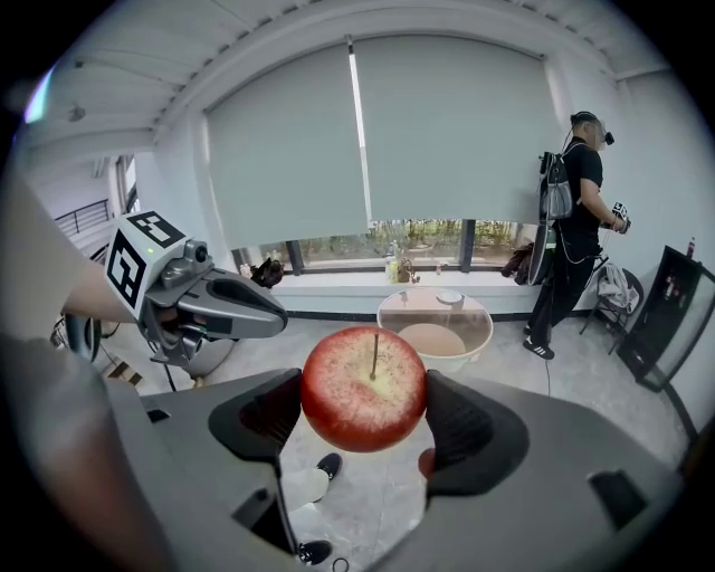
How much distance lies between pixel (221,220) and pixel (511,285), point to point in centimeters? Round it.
About 326 centimeters.

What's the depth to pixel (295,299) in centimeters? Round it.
About 172 centimeters.

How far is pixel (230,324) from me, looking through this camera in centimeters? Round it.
About 14 centimeters.

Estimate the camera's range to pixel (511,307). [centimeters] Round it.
About 128 centimeters.

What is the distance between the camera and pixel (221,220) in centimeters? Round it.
About 173 centimeters.

